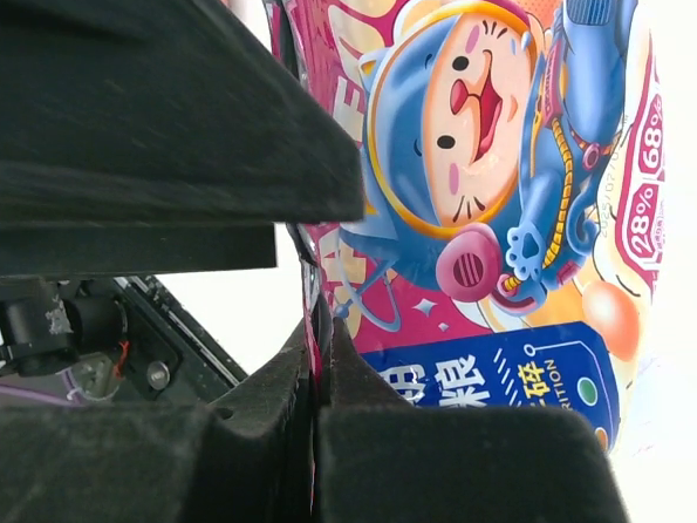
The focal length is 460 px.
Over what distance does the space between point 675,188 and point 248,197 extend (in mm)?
353

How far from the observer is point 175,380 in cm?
48.8

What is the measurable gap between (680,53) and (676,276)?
154mm

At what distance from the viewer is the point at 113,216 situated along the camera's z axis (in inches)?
2.20

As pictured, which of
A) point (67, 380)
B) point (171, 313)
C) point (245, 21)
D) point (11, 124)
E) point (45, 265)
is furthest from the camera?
point (67, 380)

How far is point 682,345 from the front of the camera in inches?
12.53

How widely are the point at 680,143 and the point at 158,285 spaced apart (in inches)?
19.21

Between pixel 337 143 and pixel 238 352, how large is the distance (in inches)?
16.46

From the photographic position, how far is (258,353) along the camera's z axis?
45.2cm

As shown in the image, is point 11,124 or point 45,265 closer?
point 11,124

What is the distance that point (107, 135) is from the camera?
57 millimetres

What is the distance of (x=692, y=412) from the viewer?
1.037 ft

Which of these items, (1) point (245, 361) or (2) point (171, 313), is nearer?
(1) point (245, 361)

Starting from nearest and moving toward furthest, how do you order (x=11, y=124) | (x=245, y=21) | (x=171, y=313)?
(x=11, y=124)
(x=245, y=21)
(x=171, y=313)

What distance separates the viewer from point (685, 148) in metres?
0.317

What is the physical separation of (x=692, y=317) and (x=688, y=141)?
0.121 m

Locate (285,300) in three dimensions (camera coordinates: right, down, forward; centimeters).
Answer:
(-6.0, 3.7, 43.8)

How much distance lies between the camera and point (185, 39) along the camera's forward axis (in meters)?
0.063

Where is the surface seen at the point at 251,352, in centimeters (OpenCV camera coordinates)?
(-9.7, 9.0, 45.5)

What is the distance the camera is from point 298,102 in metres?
0.069

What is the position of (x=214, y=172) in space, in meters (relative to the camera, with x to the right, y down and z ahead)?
(-0.018, -0.012, 0.063)

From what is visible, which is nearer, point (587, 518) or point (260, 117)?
point (587, 518)

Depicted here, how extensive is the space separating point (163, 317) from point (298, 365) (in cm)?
44.0
